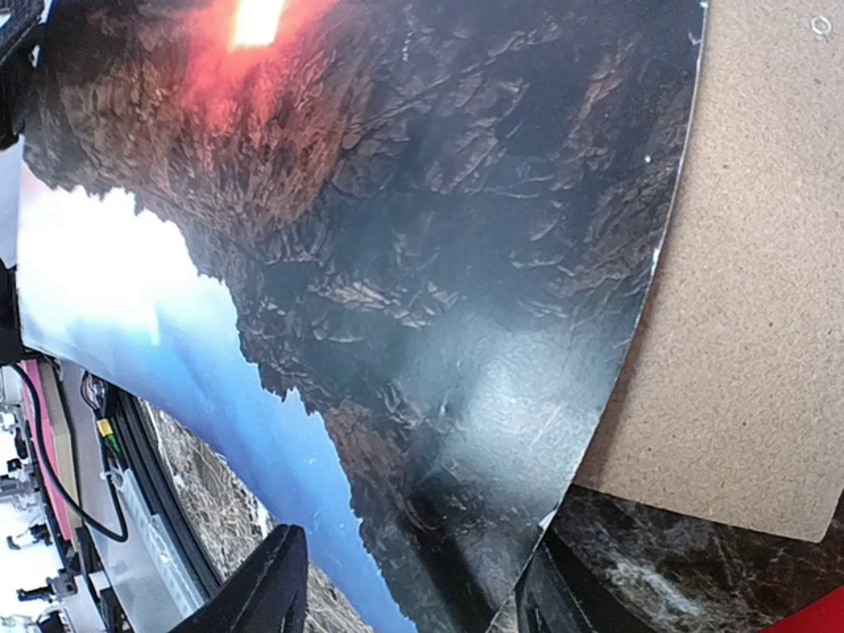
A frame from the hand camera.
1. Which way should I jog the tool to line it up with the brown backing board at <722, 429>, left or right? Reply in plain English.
Pretty sure it's right.
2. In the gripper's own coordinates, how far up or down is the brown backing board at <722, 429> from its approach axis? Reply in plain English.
Nudge it 42 millimetres up.
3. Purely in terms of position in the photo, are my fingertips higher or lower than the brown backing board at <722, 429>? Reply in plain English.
The fingertips are lower in the photo.
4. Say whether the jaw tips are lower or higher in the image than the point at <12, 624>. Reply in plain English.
The jaw tips are higher in the image.
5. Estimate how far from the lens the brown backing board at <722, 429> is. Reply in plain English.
I'd estimate 64 millimetres.
